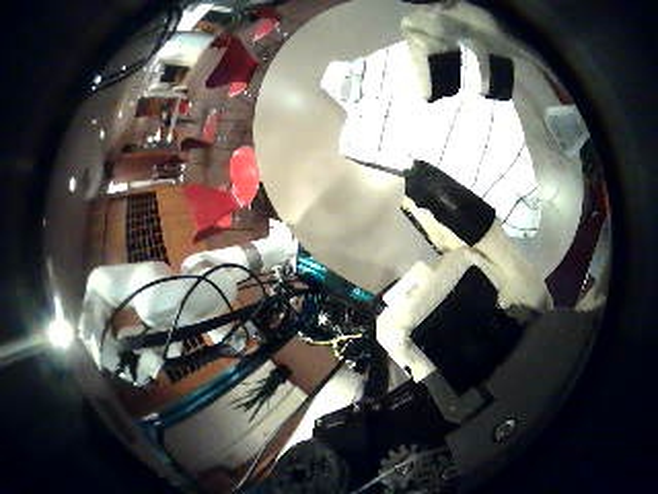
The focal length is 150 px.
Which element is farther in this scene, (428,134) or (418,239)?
(418,239)

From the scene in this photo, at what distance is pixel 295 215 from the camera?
38.1 cm

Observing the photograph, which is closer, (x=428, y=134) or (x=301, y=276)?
(x=428, y=134)

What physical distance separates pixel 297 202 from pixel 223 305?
0.944ft

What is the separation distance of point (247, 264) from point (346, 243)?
0.841ft

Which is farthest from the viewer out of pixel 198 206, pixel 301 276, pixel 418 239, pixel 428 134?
pixel 198 206

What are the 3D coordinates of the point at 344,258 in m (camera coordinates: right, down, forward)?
(0.039, 0.033, 0.336)

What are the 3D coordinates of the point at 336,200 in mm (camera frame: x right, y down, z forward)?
(20, -87, 316)

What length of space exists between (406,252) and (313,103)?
15.06 inches

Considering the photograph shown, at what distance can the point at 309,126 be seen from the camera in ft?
1.00

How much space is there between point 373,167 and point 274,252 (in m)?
0.35

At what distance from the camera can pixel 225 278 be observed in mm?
283

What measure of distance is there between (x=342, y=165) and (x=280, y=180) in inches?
6.95

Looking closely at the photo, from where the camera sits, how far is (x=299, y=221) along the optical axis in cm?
37.9

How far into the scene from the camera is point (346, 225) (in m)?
0.32

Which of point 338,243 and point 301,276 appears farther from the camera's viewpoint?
point 301,276

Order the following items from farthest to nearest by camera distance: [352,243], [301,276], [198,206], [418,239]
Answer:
[198,206] → [301,276] → [352,243] → [418,239]

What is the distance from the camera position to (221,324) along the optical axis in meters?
0.21

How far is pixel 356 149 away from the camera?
24.2cm

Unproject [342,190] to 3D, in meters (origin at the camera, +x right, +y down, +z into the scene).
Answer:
(0.032, -0.105, 0.304)

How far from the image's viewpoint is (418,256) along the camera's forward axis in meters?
0.26

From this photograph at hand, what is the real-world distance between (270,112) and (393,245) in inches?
19.39

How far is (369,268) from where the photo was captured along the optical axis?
0.31 metres
